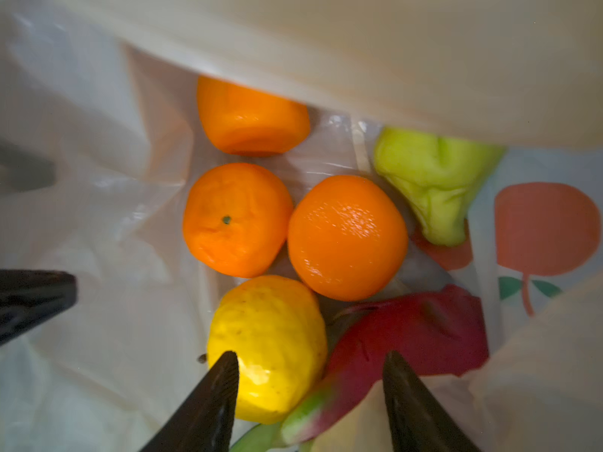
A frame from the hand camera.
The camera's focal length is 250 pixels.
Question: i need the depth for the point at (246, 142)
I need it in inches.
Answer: 6.5 in.

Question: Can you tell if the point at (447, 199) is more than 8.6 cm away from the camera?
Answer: Yes.

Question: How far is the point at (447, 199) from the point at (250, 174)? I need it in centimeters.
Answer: 11.5 cm.

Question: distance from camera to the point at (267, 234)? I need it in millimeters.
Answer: 156 mm.

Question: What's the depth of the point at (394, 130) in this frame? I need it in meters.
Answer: 0.140 m.

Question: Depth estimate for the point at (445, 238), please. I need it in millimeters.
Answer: 149 mm.

